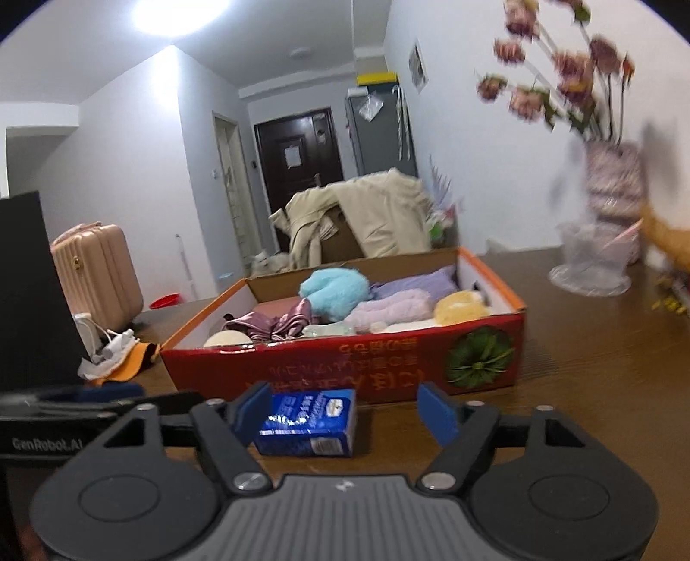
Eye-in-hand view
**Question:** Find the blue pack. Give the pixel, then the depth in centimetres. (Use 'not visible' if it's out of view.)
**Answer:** column 308, row 421, 22 cm

